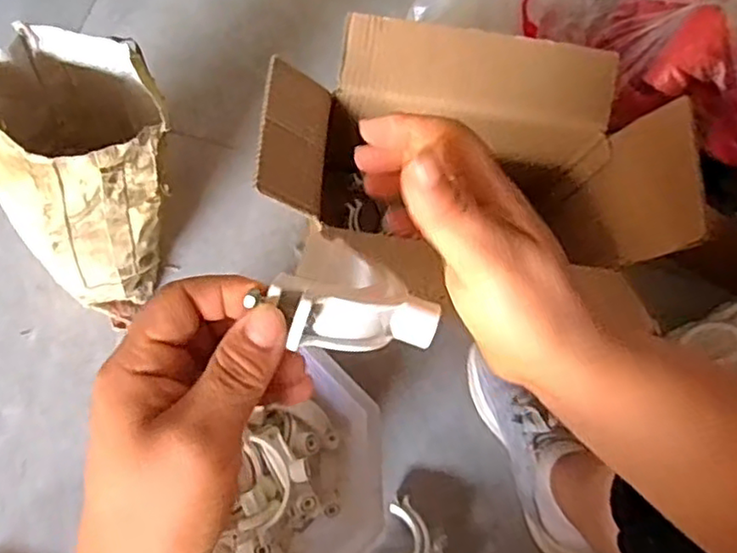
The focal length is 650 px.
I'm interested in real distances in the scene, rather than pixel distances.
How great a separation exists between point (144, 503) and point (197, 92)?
81.6cm

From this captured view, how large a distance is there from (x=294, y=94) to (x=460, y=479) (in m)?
0.476

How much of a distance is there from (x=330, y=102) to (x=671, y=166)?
35.6 cm

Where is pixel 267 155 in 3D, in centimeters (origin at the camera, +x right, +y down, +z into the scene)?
(-10.1, -12.0, 62.5)

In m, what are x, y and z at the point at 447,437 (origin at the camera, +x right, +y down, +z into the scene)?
(0.085, 0.187, 0.800)

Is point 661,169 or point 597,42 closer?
point 661,169

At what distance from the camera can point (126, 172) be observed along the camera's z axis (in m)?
0.580

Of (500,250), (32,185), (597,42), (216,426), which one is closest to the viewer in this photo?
(216,426)

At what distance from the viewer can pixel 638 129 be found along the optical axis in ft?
2.490

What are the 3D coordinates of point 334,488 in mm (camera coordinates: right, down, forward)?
(-38, 210, 660)

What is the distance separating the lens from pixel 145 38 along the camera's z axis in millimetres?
930

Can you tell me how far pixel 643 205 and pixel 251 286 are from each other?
0.599 meters

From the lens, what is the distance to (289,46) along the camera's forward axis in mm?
965

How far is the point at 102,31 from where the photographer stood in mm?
935

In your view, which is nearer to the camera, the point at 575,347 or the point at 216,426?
the point at 216,426

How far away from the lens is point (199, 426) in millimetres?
212

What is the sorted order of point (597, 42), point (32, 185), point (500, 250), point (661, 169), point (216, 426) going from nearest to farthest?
point (216, 426)
point (500, 250)
point (32, 185)
point (661, 169)
point (597, 42)

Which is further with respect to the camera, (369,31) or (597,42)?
(597,42)

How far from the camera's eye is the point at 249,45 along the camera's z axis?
95.4 centimetres

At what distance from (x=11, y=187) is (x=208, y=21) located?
50.8 cm

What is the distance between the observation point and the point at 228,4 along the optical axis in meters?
0.979

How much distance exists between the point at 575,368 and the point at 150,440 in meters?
0.164

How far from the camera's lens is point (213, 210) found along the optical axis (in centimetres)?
83.6
